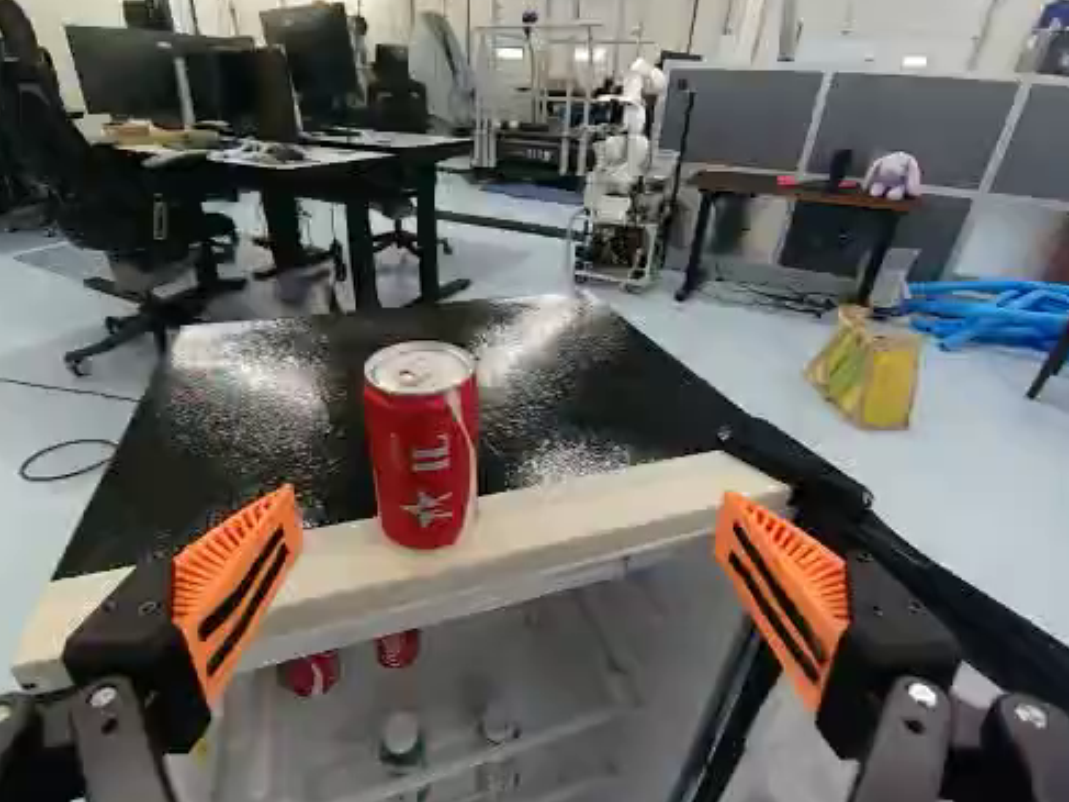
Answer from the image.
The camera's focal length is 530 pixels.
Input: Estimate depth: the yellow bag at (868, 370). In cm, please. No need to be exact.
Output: 189 cm
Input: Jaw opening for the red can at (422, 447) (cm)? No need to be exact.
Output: 5 cm
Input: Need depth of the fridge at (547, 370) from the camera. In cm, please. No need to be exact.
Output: 48 cm
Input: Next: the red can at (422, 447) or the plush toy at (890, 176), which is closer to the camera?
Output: the red can
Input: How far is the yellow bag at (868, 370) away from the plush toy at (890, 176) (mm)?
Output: 1323 mm
